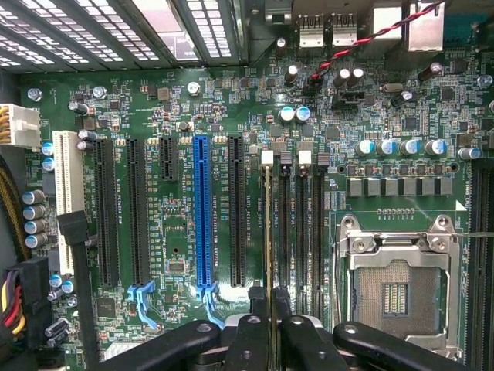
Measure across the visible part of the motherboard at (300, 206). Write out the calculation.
True span ≈ 26.4 cm
Edges: (44, 211), (471, 203)
Apparent span = √((471 - 44)² + (211 - 203)²) = 427 px
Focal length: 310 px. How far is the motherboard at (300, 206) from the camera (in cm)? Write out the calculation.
Distance = focal length × true span / apparent span = 310 × 26.4 / 427 = 19.2 cm
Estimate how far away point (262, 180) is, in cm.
18.3
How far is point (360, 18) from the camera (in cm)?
16.1
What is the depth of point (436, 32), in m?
0.148
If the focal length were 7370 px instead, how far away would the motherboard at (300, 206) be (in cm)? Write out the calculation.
Distance = focal length × true span / apparent span = 7370 × 26.4 / 427 = 455.7 cm
